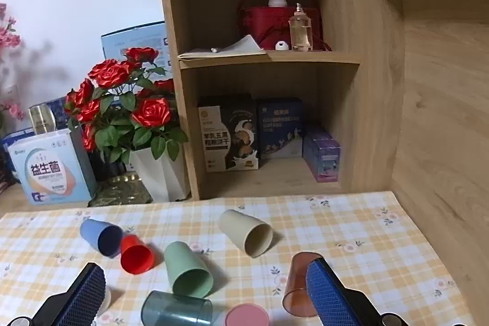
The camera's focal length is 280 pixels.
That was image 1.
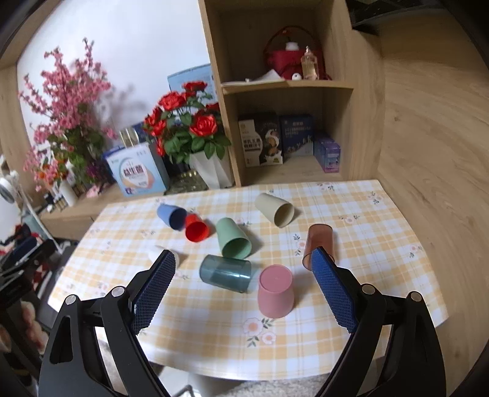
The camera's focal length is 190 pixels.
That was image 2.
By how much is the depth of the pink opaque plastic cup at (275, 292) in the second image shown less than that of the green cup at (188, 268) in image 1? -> 172 mm
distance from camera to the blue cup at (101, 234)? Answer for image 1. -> 566 mm
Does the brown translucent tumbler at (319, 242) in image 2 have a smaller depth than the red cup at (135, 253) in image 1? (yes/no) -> yes
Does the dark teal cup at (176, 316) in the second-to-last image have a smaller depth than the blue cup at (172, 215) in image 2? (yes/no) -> yes
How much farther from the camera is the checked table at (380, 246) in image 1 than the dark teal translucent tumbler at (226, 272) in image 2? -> 153 mm
